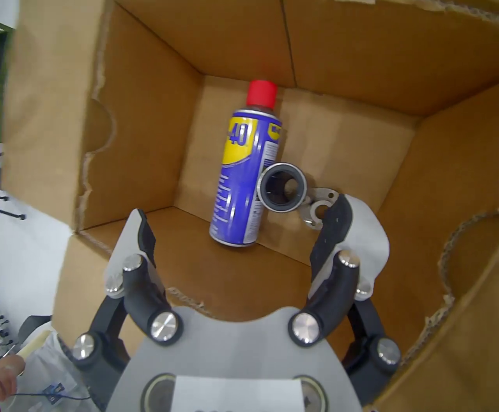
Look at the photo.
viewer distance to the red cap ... 207 millimeters
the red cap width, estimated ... 33 millimeters
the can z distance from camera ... 200 millimeters
